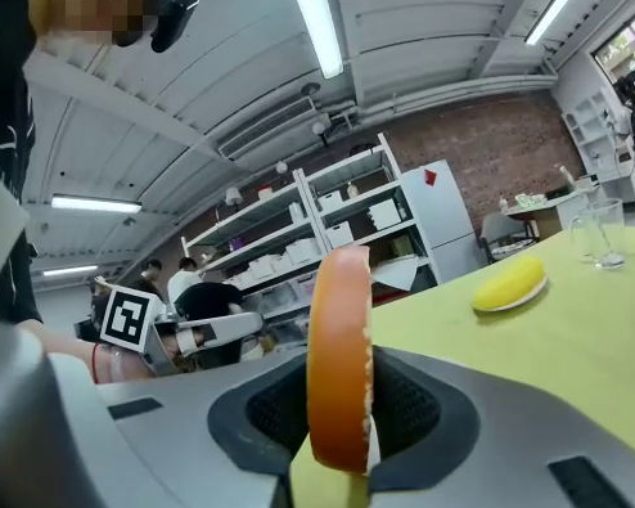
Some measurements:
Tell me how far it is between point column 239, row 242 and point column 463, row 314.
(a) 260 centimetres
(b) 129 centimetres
a
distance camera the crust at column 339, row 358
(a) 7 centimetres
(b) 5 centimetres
a
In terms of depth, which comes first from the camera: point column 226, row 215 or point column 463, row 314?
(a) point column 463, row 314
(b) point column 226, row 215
a
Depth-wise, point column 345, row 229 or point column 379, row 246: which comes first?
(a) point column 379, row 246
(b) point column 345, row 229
b
